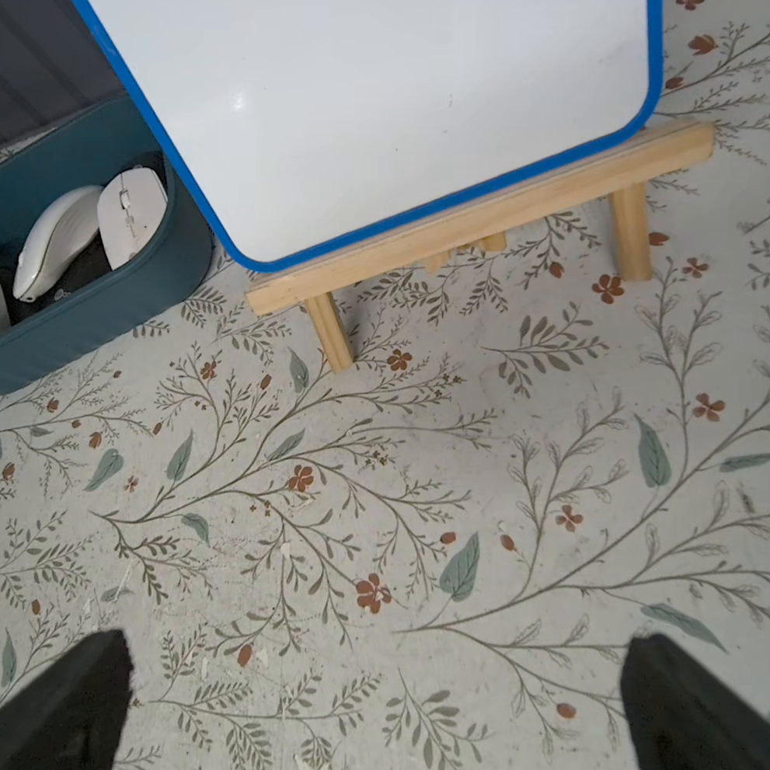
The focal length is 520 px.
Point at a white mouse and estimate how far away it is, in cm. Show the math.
Pixel: (64, 231)
Edge pixels: (12, 290), (100, 188)
Size in the image = √((100 - 12)² + (290 - 188)²) = 135 px
Physical size ≈ 10.0 cm
Depth = focal length · physical size / size in the image = 520 · 10.0 / 135 = 38.5 cm
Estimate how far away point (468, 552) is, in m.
0.28
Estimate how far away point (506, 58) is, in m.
0.21
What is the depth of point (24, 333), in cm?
35.3
